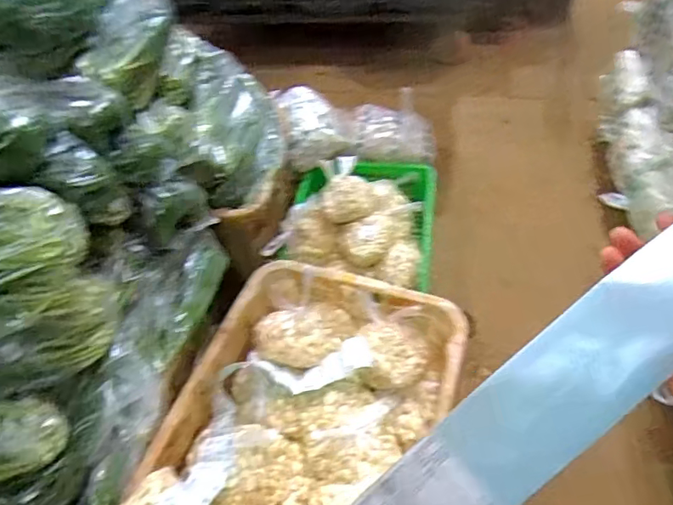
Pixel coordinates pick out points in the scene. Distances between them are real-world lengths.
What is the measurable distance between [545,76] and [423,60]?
515 millimetres

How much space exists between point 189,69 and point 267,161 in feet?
0.95

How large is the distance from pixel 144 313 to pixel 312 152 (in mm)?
801

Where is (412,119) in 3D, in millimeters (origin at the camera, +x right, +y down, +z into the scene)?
(252, -440, 1756)

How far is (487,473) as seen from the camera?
1.138 ft

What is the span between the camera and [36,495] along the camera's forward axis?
2.676 ft

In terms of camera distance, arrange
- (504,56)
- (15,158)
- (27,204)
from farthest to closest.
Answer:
(504,56) > (15,158) > (27,204)

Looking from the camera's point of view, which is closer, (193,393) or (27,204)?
(27,204)

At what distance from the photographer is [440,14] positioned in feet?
7.11

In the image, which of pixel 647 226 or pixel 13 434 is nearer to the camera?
pixel 13 434

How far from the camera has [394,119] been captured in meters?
1.75

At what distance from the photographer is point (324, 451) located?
3.258ft

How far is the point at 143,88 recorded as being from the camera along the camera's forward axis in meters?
1.10

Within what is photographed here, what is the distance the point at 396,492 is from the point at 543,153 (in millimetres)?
1745

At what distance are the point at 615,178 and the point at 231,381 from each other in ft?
3.94

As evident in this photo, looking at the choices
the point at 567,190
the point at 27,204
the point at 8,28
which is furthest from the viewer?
the point at 567,190

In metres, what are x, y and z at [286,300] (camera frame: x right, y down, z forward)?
(-0.112, 0.108, 1.193)

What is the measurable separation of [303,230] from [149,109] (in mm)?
505

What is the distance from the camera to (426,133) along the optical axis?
1767mm

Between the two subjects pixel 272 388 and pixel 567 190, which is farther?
pixel 567 190

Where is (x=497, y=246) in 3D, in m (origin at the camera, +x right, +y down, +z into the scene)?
(0.534, -0.021, 1.760)

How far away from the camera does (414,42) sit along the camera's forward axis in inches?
87.24

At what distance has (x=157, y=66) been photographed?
1138 millimetres
